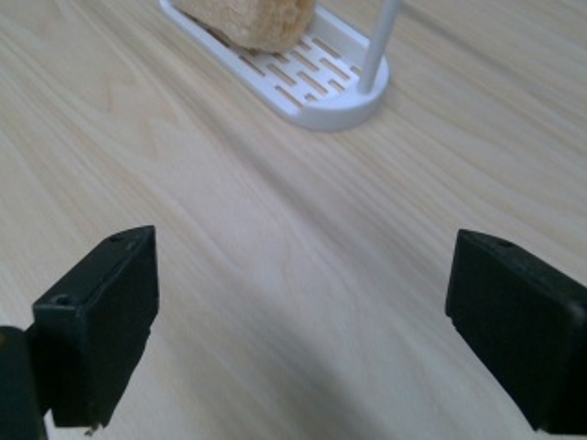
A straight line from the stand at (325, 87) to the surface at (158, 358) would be six inches long.
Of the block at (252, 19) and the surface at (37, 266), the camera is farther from the block at (252, 19).
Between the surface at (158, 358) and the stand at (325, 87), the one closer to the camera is the surface at (158, 358).
